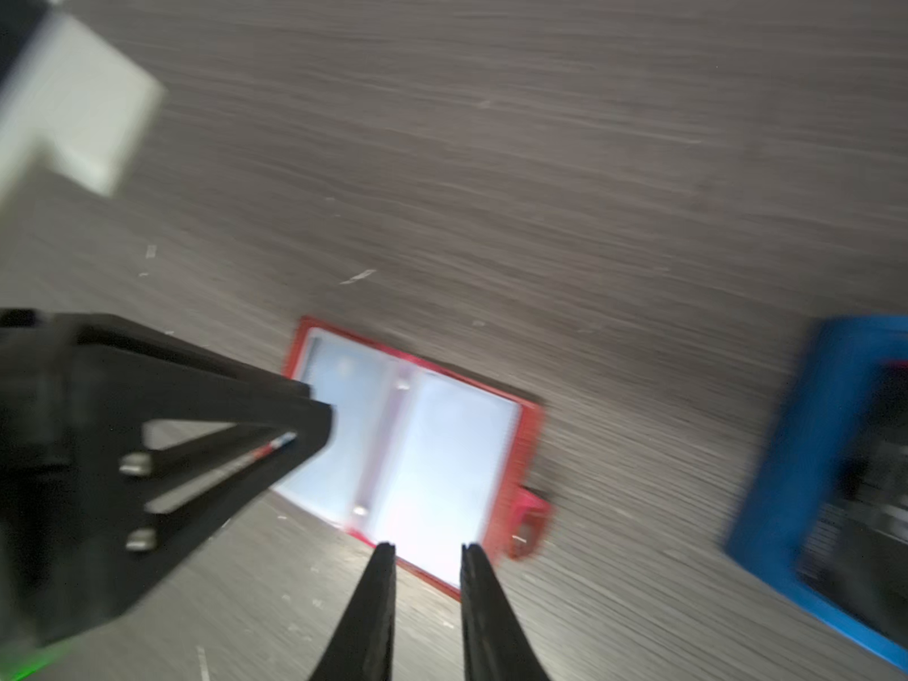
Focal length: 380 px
remaining TCP advance to the blue stand near <828, 441> ... 0.058 m
